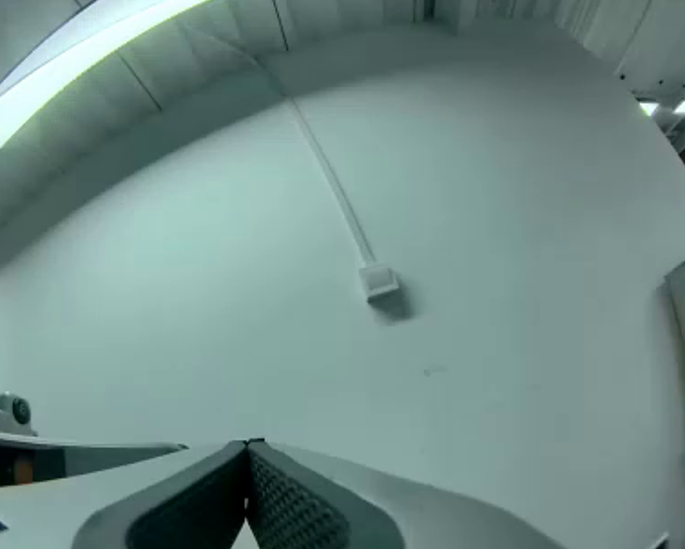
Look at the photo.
Does the spot at (153,60) lie beyond 200 cm of the camera? Format: JSON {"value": false}
depth from camera for the spot at (459,247)
Report lengths in cm. No need to be exact. Format: JSON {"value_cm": 82}
How far into the scene is the spot at (212,80), counting from the camera in cm? No need to be exact. Format: JSON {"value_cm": 109}
Estimate depth: the spot at (308,336). Report lengths in cm. No need to be exact. Format: JSON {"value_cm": 73}
Range to the spot at (156,209) in cm? No need to be exact. Format: JSON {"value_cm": 88}
How far into the scene is the spot at (42,138), counting from the camera in cm? No need to be exact. Format: JSON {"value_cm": 79}
